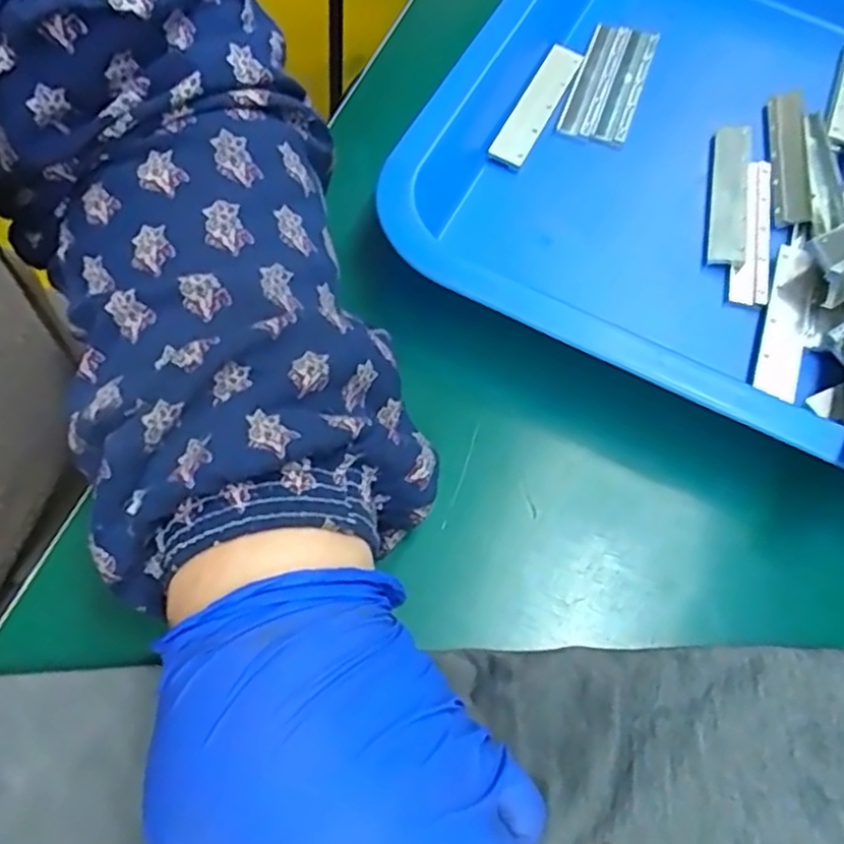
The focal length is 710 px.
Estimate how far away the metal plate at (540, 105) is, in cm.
33.4
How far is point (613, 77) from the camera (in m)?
0.34
